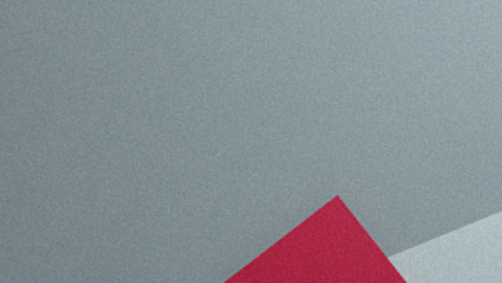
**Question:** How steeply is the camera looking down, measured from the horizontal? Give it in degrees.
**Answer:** 75

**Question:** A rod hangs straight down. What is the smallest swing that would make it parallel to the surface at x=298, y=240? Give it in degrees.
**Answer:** 90

